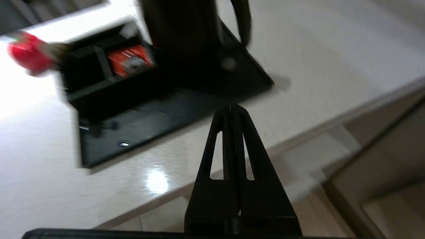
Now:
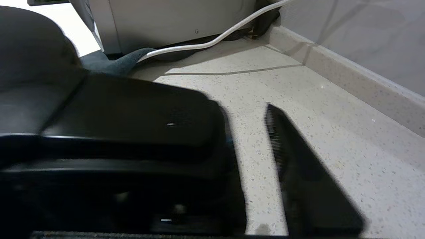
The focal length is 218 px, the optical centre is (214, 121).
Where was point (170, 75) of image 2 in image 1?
out of view
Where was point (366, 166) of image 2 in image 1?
[351, 22]
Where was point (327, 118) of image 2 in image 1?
out of view
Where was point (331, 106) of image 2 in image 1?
out of view
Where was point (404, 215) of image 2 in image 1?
[362, 42]
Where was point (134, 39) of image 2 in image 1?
out of view
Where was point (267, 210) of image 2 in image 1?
[282, 40]
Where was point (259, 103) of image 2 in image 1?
out of view
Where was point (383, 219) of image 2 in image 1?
[348, 44]
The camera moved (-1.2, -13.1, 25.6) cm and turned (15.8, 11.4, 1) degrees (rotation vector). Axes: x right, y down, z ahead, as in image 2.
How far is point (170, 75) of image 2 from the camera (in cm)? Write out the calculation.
In image 1: out of view, so can't triangulate
Estimated depth ~ 40.6 cm
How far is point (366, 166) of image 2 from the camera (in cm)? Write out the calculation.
In image 1: (351, 22)
Lens distortion: small
Without the rotation = (351, 22) rotated by (-15.8, -11.4, -1) degrees = (288, 92)
Parallax in x = 288 - 366 = -78 px
Pixels from centre = 288 - 214 = 74 px
Depth = (focal length * move right - pixels from centre * move ahead) / parallax = (218 * (-1.2) - 74 * 25.6) / (-78) = (-261.6 - 1894.4) / (-78) = -2156 / (-78) = 27.6 cm
